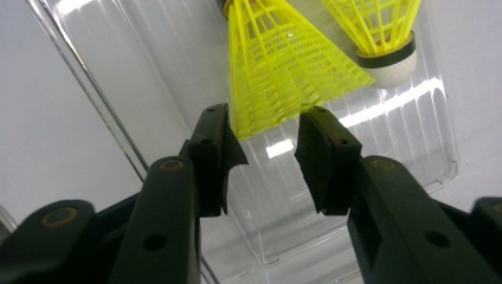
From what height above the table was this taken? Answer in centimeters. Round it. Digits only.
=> 15
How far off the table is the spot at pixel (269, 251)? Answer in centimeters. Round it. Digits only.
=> 0
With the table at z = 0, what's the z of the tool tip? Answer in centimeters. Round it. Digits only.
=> 4
